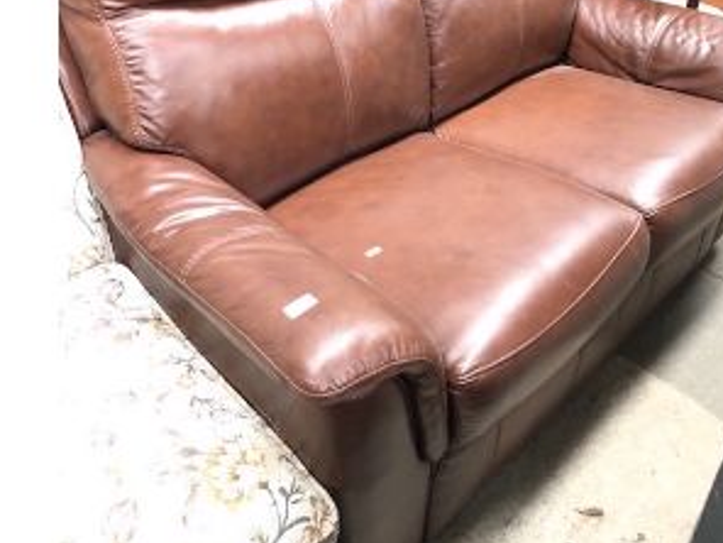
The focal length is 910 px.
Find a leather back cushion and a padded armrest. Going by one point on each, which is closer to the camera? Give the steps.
Leather back cushion: pixel (245, 6), depth: about 154.2 cm
Padded armrest: pixel (265, 284), depth: about 117.2 cm
Comparison: 117.2 < 154.2
Closer: padded armrest
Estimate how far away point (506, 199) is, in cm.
157.2
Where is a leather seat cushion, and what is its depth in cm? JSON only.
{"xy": [475, 262], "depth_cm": 141.6}
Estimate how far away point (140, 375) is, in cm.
122.3
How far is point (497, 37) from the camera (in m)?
1.960
